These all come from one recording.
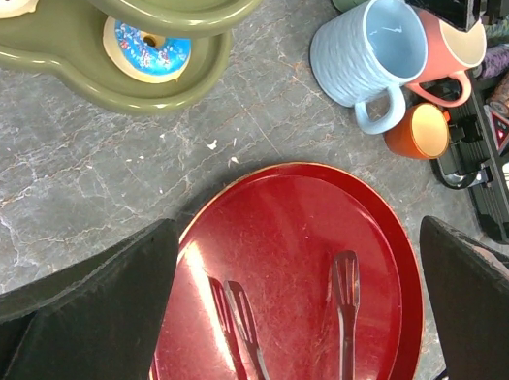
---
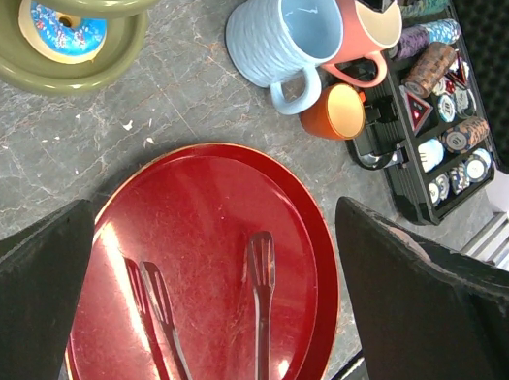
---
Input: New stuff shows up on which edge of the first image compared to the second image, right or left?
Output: left
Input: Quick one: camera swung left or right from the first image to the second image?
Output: right
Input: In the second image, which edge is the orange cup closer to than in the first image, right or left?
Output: left
